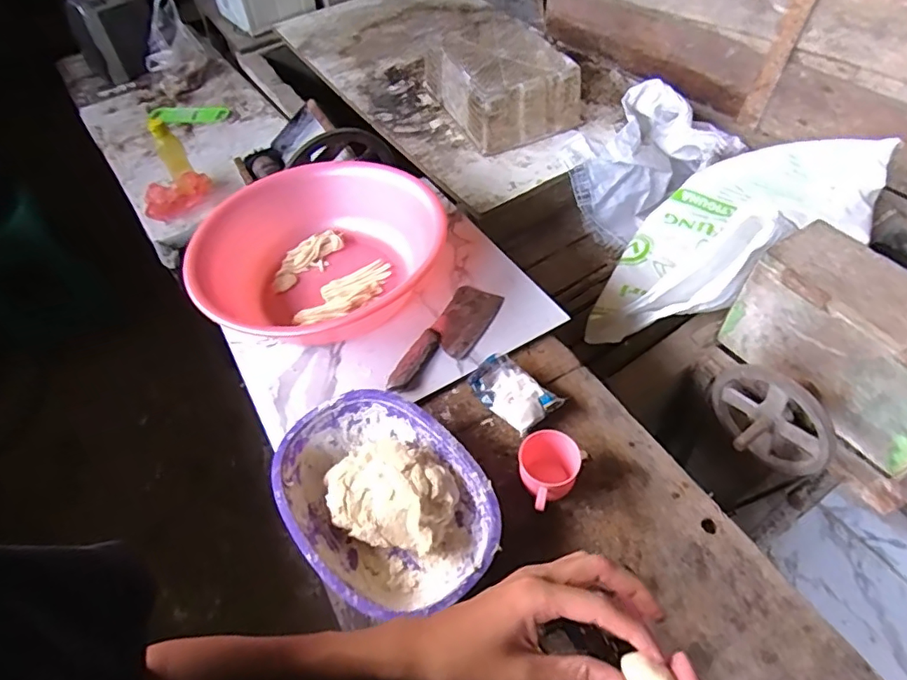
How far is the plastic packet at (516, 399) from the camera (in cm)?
80.1
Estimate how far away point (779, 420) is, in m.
0.850
